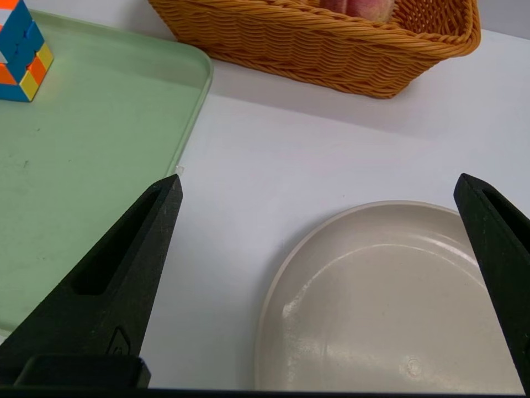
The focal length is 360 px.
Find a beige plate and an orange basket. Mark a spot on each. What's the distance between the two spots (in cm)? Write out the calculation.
Beige plate: pixel (377, 322), depth ~ 23.4 cm
Orange basket: pixel (358, 56), depth ~ 30.4 cm
Gap across the image ~ 20.3 cm
Depth gap = 30.4 - 23.4 = 7.0 cm
Total distance = sqrt(gap across the image**2 + depth gap**2) = sqrt(20.3**2 + 7.0**2) = 21.5 cm
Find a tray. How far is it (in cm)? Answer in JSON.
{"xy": [43, 165], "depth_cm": 26.7}
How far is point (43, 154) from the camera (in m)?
0.272
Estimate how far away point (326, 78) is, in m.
0.345
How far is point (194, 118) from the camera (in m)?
0.308
